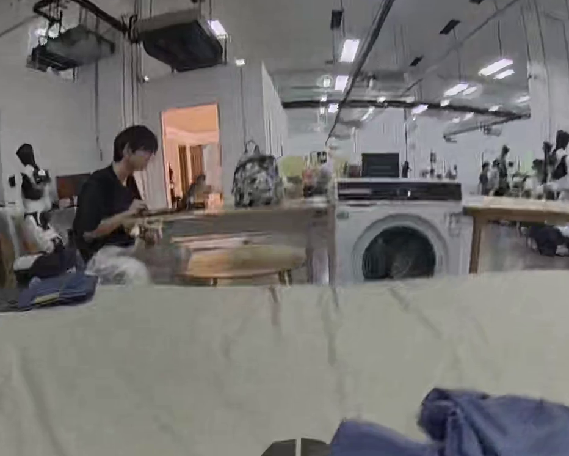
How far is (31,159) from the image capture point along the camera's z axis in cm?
308.9

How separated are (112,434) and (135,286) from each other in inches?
27.19

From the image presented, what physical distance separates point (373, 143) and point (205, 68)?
14.101ft

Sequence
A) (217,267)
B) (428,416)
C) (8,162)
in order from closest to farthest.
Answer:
(428,416)
(217,267)
(8,162)

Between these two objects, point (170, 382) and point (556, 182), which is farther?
point (556, 182)

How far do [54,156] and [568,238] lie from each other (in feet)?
24.286

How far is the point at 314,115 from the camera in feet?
28.185

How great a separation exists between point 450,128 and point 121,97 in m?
7.193

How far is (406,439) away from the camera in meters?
0.337

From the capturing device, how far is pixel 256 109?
248.62 inches

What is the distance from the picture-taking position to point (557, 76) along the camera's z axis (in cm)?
495.2

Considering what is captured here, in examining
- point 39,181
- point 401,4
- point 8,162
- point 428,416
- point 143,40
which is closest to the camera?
point 428,416

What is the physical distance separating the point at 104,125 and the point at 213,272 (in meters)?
5.362

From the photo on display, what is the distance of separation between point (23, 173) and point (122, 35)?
3.664m

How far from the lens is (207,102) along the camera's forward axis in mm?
6311

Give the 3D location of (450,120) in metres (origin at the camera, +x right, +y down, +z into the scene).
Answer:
(3.987, -2.755, 7.745)

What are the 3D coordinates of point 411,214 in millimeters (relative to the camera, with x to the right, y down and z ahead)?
(552, -72, 1465)

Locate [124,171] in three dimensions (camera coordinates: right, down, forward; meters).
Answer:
(-0.858, -0.328, 1.755)

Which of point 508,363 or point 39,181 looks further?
point 39,181

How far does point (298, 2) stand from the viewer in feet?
23.757

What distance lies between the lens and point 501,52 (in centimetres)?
637.7

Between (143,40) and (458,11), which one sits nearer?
(143,40)

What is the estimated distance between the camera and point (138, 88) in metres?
6.070
